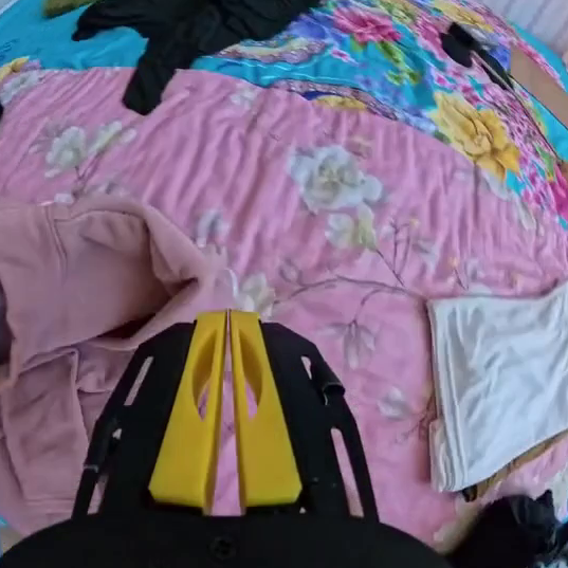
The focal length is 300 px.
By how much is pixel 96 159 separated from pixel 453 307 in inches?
19.60

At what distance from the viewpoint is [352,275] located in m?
0.330

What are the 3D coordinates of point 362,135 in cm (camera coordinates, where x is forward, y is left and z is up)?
(39.4, -11.6, 20.8)

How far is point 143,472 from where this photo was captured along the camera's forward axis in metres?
0.053

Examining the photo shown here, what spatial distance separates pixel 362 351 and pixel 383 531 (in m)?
0.277

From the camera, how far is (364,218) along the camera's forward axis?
34.9cm

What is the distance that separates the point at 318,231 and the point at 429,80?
16.33 inches

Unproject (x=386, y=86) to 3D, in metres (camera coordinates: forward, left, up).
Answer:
(0.439, -0.186, 0.333)

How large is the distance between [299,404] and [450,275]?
340 mm

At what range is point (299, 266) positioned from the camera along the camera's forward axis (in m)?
0.329

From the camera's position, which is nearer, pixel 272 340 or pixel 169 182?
pixel 272 340

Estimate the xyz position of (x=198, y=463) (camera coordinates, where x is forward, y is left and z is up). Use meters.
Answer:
(0.058, 0.018, -0.041)

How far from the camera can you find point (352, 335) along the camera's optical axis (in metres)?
0.316

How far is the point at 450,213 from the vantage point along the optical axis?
1.236 feet

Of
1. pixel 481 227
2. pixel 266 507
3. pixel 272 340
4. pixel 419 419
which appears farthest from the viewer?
pixel 481 227

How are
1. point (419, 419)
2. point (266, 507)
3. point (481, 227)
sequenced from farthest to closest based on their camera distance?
point (481, 227) > point (419, 419) > point (266, 507)

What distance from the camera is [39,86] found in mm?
380

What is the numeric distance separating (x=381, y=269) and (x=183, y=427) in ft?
1.010

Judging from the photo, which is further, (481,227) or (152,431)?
(481,227)

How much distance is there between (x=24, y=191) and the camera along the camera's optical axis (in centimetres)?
32.1

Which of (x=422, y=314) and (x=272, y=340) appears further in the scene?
(x=422, y=314)

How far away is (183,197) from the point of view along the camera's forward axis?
335mm

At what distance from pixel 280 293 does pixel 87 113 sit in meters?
0.419
